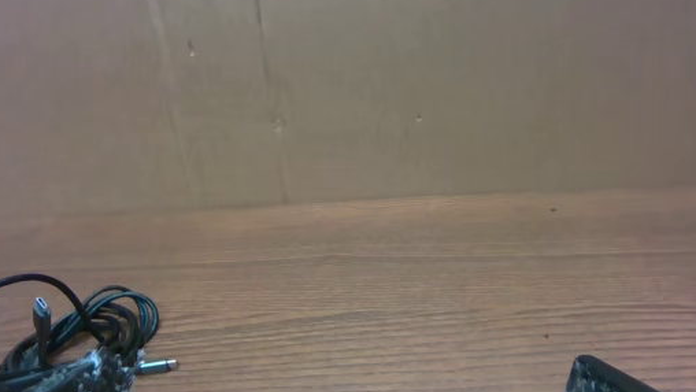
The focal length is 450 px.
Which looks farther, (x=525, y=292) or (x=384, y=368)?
(x=525, y=292)

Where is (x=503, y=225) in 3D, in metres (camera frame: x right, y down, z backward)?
(0.188, 0.036, -0.532)

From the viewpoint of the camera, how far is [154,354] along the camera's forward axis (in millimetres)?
380

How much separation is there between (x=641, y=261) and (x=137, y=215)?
660mm

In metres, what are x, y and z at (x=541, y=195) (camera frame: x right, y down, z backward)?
(0.264, 0.000, -0.600)

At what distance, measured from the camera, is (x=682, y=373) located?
305mm

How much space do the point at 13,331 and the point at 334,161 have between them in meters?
0.408

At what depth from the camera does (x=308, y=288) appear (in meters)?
0.450

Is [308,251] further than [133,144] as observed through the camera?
No

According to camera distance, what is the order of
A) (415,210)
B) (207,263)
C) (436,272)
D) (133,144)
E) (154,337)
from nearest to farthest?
(154,337) < (436,272) < (207,263) < (415,210) < (133,144)

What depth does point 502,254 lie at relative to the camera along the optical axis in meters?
0.473

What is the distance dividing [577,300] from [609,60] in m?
0.320

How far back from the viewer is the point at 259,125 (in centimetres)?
61.4

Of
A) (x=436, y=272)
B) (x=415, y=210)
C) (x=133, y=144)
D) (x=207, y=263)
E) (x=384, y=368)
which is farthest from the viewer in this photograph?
(x=133, y=144)

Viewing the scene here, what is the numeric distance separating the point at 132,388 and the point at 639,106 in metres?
0.635

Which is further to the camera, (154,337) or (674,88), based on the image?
(674,88)

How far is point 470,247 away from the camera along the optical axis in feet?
1.615

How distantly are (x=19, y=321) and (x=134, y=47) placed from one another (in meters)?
0.359

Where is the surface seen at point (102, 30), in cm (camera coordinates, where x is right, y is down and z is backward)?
(-32.3, -21.6, -59.1)

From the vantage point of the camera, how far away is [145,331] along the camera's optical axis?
0.396 m

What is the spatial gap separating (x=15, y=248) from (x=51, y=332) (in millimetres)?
302

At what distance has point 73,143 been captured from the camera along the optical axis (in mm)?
654

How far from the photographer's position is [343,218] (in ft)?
1.948
